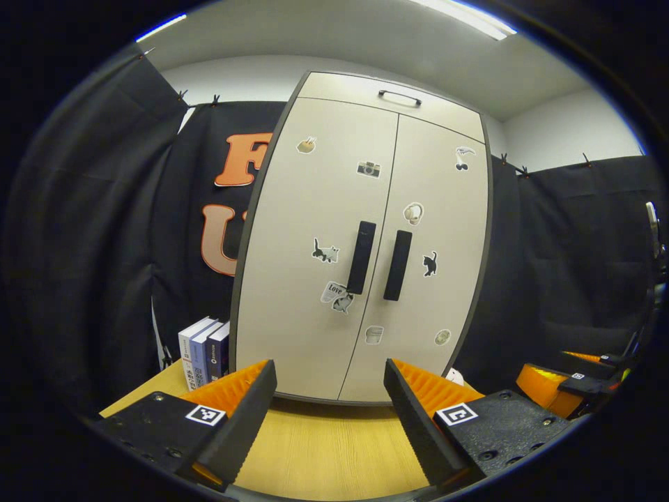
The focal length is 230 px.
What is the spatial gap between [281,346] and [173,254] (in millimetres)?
770

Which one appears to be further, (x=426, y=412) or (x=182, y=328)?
(x=182, y=328)

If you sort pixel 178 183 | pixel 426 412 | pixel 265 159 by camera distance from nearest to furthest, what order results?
pixel 426 412
pixel 265 159
pixel 178 183

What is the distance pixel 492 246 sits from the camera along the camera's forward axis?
88.4 centimetres

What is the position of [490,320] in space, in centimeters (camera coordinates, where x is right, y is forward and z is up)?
(81.1, 89.4, -40.4)

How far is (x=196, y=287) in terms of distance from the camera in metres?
0.87

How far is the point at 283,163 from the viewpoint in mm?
425

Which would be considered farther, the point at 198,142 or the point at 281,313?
the point at 198,142

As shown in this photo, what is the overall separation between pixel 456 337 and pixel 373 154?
526mm

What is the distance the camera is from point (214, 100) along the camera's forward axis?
81.2cm

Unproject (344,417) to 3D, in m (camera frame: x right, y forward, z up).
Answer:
(0.033, 0.506, -0.582)

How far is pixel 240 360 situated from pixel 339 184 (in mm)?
505

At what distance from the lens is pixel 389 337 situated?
44.8 centimetres

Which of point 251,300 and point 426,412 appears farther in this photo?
point 251,300

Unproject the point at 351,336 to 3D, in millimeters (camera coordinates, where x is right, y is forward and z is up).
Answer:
(37, 445, -208)

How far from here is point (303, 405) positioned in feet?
1.77

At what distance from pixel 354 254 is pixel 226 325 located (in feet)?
1.37

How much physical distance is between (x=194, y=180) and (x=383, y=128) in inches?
34.22

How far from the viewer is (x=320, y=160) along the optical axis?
430 mm

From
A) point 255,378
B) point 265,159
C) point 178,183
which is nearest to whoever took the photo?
point 255,378

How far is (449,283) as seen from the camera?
0.45 m

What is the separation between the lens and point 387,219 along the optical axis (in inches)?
17.26

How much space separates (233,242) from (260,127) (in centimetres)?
61.2
